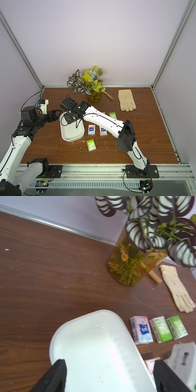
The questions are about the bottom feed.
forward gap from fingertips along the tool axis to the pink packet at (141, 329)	8.3in.
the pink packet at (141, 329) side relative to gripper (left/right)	Right.
